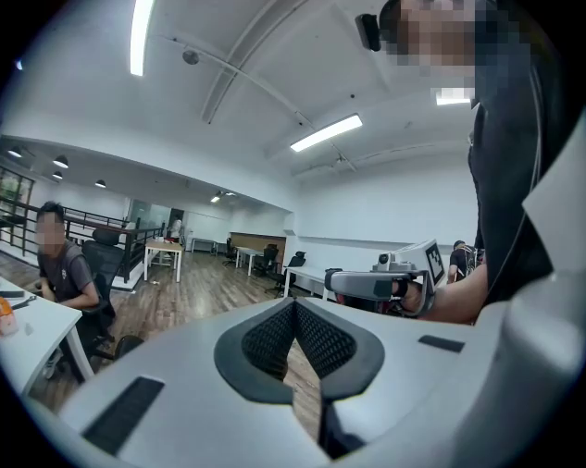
camera range to the spot at <205, 298> (cm): 218
dist the spot at <232, 273> to the spot at <207, 153> (cm): 344
farther from lens, the spot at <262, 168> or the spot at <232, 273>: spot at <232, 273>
